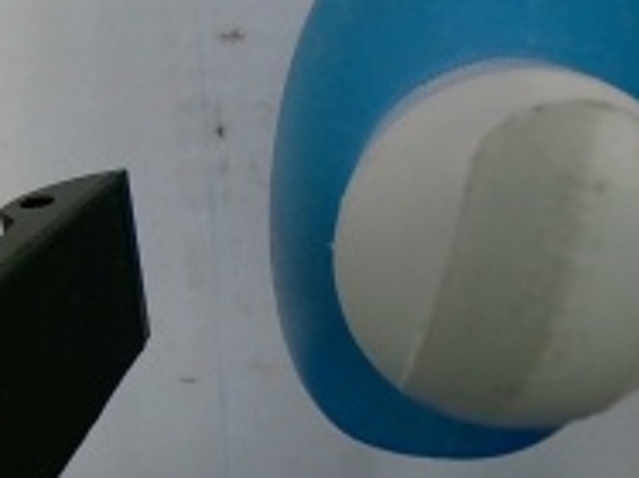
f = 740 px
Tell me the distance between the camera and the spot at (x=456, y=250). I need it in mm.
Approx. 57 mm.
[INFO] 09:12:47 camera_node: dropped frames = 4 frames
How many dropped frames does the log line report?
The log line reports 4 dropped frames.
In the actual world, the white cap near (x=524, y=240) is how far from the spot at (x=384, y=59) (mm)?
Approx. 32 mm.
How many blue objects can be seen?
Just one
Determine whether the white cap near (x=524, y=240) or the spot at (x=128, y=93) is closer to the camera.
The white cap near (x=524, y=240).
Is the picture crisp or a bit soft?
The picture is a bit soft and grainy, with little fine detail.
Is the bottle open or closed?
Closed, with its cap on
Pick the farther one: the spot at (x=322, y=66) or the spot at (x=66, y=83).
The spot at (x=66, y=83).
